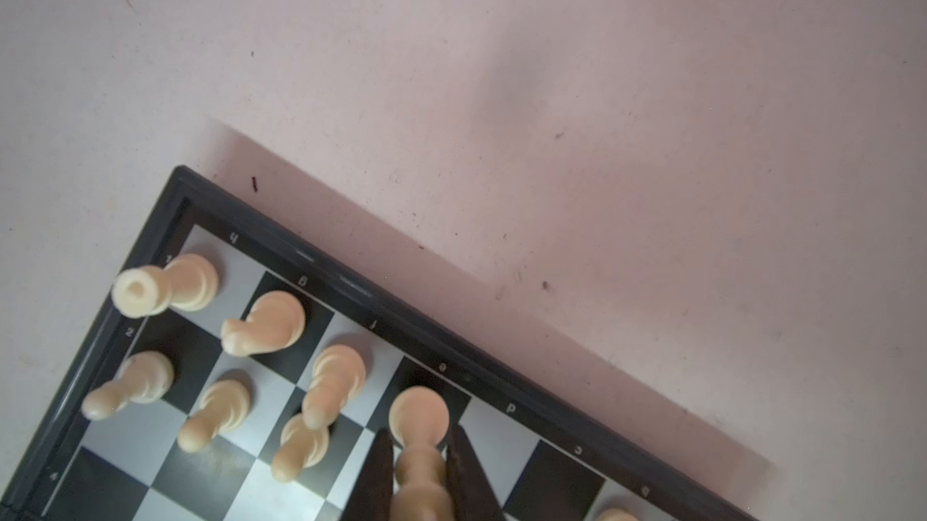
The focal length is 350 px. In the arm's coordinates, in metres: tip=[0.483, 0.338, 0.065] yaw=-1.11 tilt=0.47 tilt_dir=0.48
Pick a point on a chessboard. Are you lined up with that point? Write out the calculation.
Chessboard: at (108, 493)
Spot straight below the gripper: (413, 446)
Error right in the image ≈ -0.107 m
Error up in the image ≈ -0.031 m
Image right, in the arm's axes = (cos(yaw), sin(yaw)) = (cos(-1.11), sin(-1.11)) = (0.445, -0.896)
Image up, in the arm's axes = (-sin(yaw), cos(yaw)) = (0.896, 0.445)
Move = error right · image right + error up · image up = -0.107 · (0.445, -0.896) + (-0.031) · (0.896, 0.445) = (-0.075, 0.082) m
Goal = tip + move = (0.483, 0.338) + (-0.075, 0.082) = (0.408, 0.420) m
Length of the move = √((-0.075)² + 0.082²) = 0.111 m
Lined up (within 0.02 m)? 0.111 ≥ 0.02, so no
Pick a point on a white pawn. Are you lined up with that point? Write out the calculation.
White pawn: at (143, 380)
Spot straight below the gripper: (413, 446)
Error right in the image ≈ -0.087 m
Error up in the image ≈ 0.010 m
Image right, in the arm's axes = (cos(yaw), sin(yaw)) = (cos(-1.11), sin(-1.11)) = (0.445, -0.896)
Image up, in the arm's axes = (-sin(yaw), cos(yaw)) = (0.896, 0.445)
Move = error right · image right + error up · image up = -0.087 · (0.445, -0.896) + 0.010 · (0.896, 0.445) = (-0.030, 0.082) m
Goal = tip + move = (0.483, 0.338) + (-0.030, 0.082) = (0.453, 0.420) m
Length of the move = √((-0.030)² + 0.082²) = 0.087 m
Lined up (within 0.02 m)? 0.087 ≥ 0.02, so no
